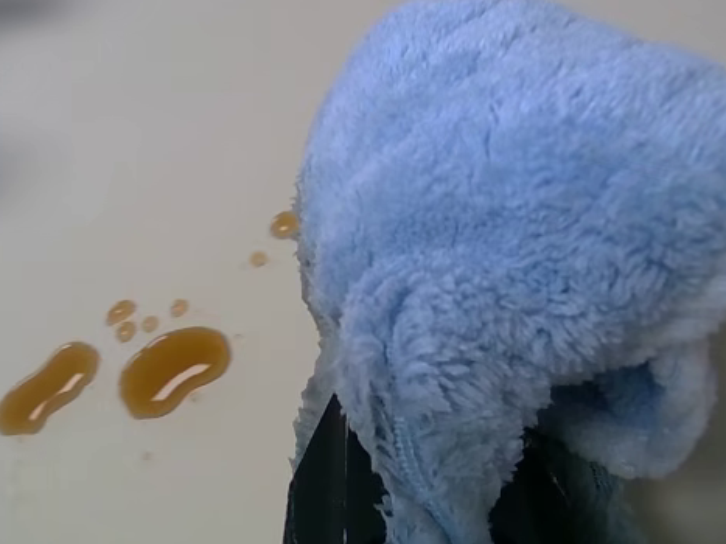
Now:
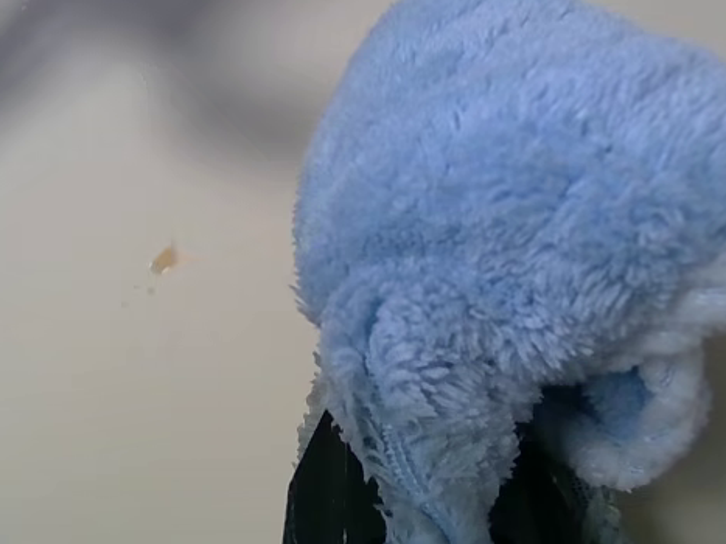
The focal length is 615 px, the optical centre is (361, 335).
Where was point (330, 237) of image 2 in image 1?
moved
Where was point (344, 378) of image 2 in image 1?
moved
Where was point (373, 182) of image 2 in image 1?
moved
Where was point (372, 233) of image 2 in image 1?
moved
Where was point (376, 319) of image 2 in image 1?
moved
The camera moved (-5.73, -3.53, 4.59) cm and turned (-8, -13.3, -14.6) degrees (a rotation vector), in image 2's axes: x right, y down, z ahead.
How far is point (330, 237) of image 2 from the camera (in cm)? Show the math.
Match in image 1: it moved, so can't triangulate
Estimated depth ≈ 8.1 cm
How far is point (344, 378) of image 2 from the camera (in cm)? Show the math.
Match in image 1: it moved, so can't triangulate
Estimated depth ≈ 7.5 cm
